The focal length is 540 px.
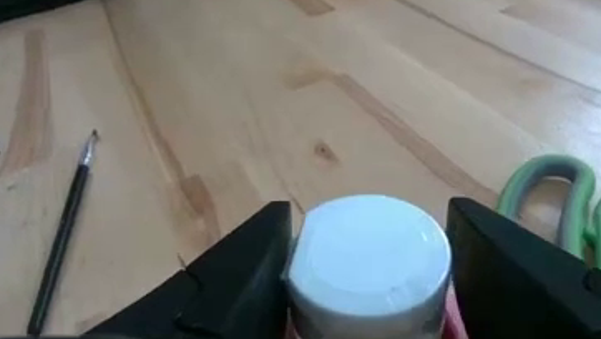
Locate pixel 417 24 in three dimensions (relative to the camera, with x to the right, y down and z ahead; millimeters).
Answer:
(84, -105, 380)

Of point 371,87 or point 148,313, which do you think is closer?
point 148,313

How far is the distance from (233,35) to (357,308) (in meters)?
0.36

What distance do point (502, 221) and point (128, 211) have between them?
20.9cm

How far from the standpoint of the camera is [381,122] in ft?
0.95

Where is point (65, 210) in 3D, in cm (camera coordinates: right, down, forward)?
(-11.3, 1.9, 26.7)

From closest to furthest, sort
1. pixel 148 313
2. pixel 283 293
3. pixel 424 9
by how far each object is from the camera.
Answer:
pixel 148 313 < pixel 283 293 < pixel 424 9

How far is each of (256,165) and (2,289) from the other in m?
0.12

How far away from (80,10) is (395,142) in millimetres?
371

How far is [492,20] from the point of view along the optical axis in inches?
14.47

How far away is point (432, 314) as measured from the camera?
0.08m

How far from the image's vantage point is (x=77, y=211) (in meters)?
0.27

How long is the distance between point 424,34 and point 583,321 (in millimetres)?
331

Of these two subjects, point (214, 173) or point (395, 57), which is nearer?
point (214, 173)

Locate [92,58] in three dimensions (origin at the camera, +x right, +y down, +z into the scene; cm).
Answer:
(-15.8, -8.4, 41.5)

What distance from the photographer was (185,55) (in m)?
0.40

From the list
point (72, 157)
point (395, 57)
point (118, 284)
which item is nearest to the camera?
point (118, 284)

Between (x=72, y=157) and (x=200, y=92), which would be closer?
(x=72, y=157)

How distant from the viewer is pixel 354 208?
0.09 m

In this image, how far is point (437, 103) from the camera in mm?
296

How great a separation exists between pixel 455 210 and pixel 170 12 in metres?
0.42

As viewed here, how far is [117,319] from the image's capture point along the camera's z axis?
2.59 inches

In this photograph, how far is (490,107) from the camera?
28.5 centimetres
